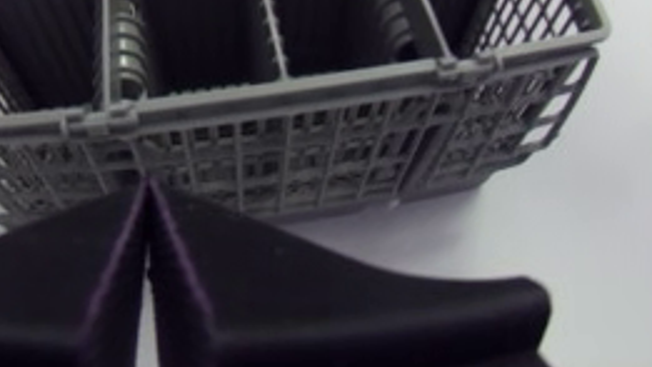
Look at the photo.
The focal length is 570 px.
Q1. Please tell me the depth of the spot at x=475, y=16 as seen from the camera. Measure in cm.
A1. About 24.6 centimetres

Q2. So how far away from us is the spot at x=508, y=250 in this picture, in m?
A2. About 0.261 metres

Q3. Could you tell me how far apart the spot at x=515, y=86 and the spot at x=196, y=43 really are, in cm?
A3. About 12.5 centimetres

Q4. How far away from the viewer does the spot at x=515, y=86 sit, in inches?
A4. About 7.1 inches

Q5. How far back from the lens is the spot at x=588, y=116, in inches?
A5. About 11.6 inches

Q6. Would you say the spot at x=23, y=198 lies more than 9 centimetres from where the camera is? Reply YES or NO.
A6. YES

